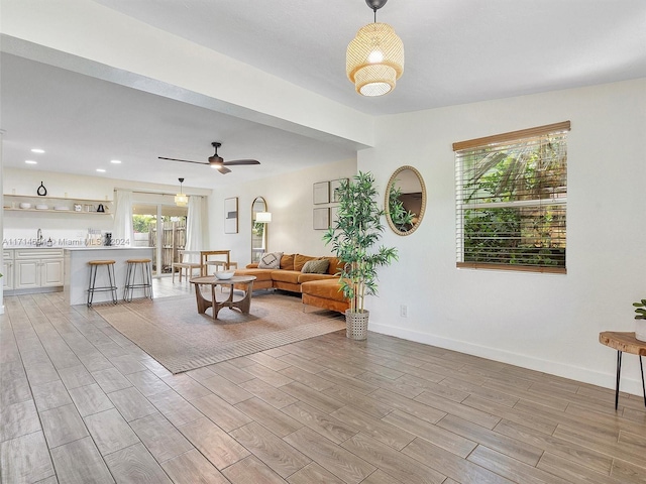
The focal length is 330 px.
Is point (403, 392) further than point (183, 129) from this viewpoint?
No

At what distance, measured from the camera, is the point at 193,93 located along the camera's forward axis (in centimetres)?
253

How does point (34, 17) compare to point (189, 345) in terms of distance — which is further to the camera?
point (189, 345)

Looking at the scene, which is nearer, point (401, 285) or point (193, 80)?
point (193, 80)

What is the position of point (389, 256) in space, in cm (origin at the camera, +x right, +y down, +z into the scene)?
(75, 17, 376)

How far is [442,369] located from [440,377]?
0.60 ft

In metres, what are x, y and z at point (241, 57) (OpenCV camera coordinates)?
(-0.66, -1.50, 2.69)

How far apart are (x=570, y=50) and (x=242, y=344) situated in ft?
12.4

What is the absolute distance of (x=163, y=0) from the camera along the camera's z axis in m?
2.01

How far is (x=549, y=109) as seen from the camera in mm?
2887

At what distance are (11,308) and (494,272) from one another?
7.08 metres

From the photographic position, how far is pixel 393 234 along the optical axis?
12.9 ft

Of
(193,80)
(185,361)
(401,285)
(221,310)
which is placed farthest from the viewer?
(221,310)

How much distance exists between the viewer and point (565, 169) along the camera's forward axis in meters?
2.83

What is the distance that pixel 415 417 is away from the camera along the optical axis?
216 centimetres

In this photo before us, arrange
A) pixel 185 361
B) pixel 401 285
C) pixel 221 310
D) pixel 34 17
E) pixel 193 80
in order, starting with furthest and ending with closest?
1. pixel 221 310
2. pixel 401 285
3. pixel 185 361
4. pixel 193 80
5. pixel 34 17

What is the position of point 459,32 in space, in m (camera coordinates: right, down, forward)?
(0.90, -1.38, 2.18)

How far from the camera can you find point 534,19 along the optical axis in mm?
1998

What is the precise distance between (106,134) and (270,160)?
2.71 m

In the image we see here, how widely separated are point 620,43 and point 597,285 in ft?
5.72

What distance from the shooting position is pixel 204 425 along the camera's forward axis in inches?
81.4

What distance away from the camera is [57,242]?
7.45 meters

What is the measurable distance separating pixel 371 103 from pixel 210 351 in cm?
310
